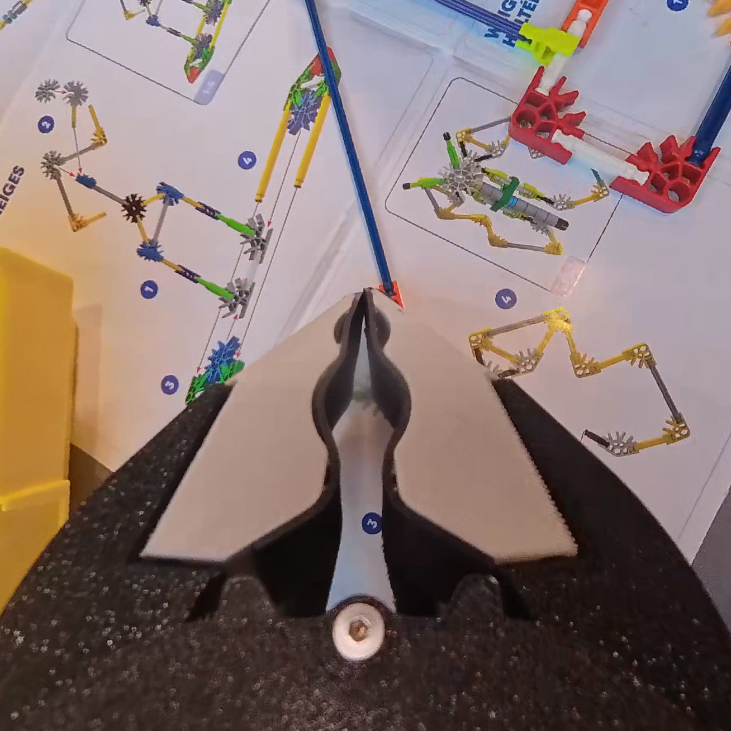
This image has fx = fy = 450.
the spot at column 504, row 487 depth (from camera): 7.5 centimetres
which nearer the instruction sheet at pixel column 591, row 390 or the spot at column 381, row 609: the spot at column 381, row 609
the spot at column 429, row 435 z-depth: 8.5 centimetres
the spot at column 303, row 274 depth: 15.8 centimetres
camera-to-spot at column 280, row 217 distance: 16.0 centimetres
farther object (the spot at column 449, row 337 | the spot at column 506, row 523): the spot at column 449, row 337
